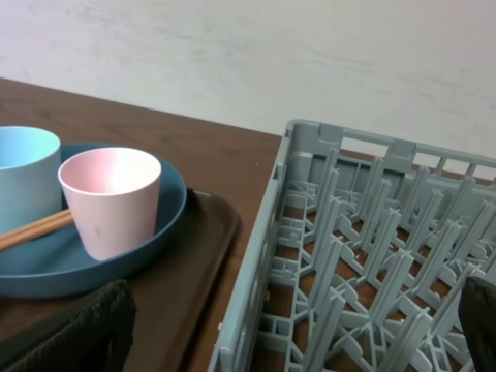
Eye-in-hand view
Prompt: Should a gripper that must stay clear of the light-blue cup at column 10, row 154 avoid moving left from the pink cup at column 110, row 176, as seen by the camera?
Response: Yes

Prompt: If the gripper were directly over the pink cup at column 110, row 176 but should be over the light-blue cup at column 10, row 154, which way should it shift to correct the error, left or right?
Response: Left

